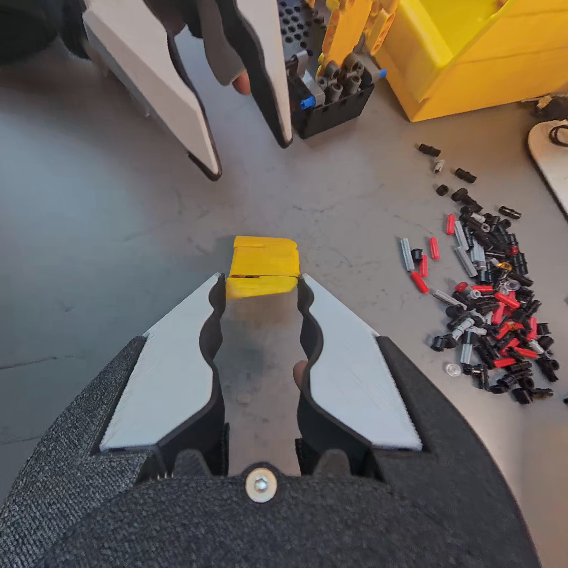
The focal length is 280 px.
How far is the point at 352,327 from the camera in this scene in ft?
0.322

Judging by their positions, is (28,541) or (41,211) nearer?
(28,541)

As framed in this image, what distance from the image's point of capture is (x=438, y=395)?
0.244ft

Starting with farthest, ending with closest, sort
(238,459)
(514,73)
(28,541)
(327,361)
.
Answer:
(514,73)
(238,459)
(327,361)
(28,541)

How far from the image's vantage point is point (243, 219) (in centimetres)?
19.0

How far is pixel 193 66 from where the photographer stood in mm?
222

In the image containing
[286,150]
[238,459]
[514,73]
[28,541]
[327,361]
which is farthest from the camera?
[514,73]

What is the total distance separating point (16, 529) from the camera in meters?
0.042

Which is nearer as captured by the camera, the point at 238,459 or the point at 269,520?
the point at 269,520

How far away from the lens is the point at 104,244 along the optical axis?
0.538ft

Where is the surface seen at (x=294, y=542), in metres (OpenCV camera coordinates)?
(0.002, 0.041, 0.042)

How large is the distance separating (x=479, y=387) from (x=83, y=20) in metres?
0.265

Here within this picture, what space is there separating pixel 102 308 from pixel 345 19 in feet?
0.705

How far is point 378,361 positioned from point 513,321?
0.176 metres

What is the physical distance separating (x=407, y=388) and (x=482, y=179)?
24.1 cm

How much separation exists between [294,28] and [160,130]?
0.407 feet

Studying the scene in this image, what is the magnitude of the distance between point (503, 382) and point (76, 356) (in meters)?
0.257

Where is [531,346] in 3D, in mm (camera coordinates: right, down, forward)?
(167, 44, 200)

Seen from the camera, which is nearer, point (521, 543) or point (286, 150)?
point (521, 543)

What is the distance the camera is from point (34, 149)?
17.3 centimetres

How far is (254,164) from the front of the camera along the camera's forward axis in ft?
0.674

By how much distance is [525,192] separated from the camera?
0.253 meters

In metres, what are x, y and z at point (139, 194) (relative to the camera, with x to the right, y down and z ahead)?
(-0.094, -0.057, 0.179)
